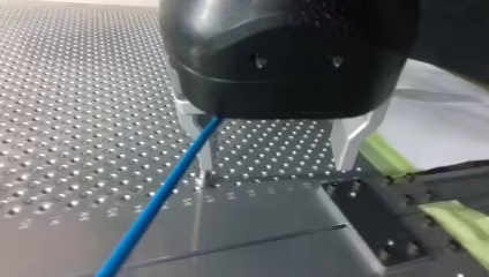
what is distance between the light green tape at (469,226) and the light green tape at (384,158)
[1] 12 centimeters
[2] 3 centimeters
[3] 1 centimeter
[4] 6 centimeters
1
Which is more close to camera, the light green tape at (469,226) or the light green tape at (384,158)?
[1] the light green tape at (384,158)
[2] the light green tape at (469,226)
2
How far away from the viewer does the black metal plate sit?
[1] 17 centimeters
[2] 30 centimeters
2
